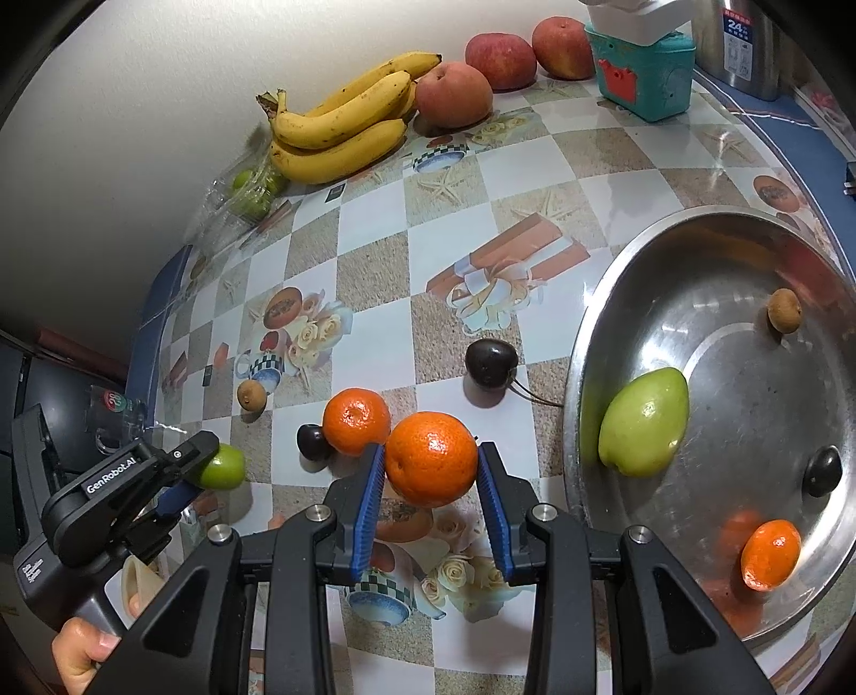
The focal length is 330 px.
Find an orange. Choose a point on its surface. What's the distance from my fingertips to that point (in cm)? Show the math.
Where the fingertips would meet: pixel (428, 458), depth ≈ 12.9 cm
Orange: pixel (432, 454), depth ≈ 10.6 cm
Ahead = object depth − fingertip depth = 10.6 − 12.9 = -2.3 cm
Right of the fingertips ≈ 0.1 cm
Down from the fingertips ≈ -0.8 cm
Straight-line distance = √(ahead² + right² + down²) = √((-2.3)² + 0.1² + (-0.8)²) = 2.4 cm
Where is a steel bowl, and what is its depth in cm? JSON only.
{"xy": [682, 300], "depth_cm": 13.7}
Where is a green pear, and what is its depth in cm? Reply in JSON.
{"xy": [643, 425], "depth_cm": 11.0}
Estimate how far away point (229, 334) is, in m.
0.306
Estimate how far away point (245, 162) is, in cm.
36.6
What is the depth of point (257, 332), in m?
0.282
